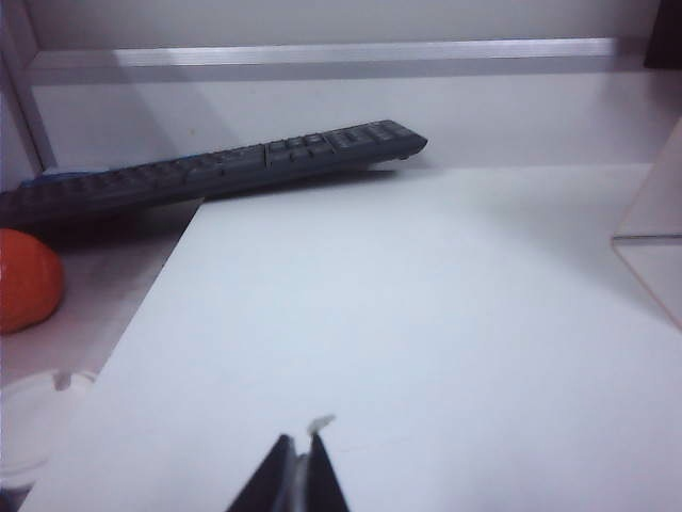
Operator: How far does the spot at (282, 48) lie from the point of view of this shot, in centimeters? Answer in a sentence.
Robot: Its depth is about 53.5 centimeters.
Operator: Is the spot at (3, 256) in front of the spot at (94, 184), as seen from the camera? Yes or no?
Robot: Yes
Operator: How far does the spot at (148, 469) lie from the point of view of this shot, in centimeters? Tell me briefly.
Robot: Somewhere near 20.6 centimeters.
Operator: Which has the larger depth value, the spot at (605, 433) or the spot at (587, 41)? Answer in a sentence.
Robot: I'd go with the spot at (587, 41).
Operator: camera to the spot at (634, 190) distance pls
In centimeters, please. Tell me briefly.
Robot: 44.8 centimeters, roughly.
